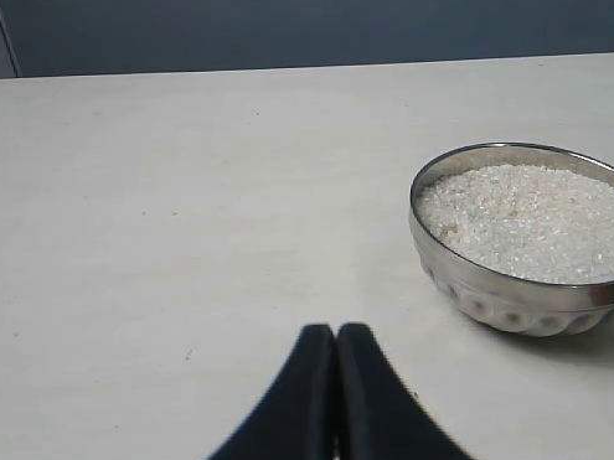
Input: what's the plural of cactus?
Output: cacti or cactuses
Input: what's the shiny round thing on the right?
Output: it's a metal bowl filled with white grains that look like rice.
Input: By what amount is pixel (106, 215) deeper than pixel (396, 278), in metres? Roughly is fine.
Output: approximately 0.06 m
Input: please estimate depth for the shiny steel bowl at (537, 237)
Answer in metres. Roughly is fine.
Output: approximately 0.33 m
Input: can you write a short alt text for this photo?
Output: a metal bowl of white grains sits on a pale tabletop, with a dark gripper at the bottom of the frame.
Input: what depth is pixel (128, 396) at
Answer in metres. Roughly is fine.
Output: approximately 0.31 m
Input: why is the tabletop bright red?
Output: it isn't red, it's a pale off-white
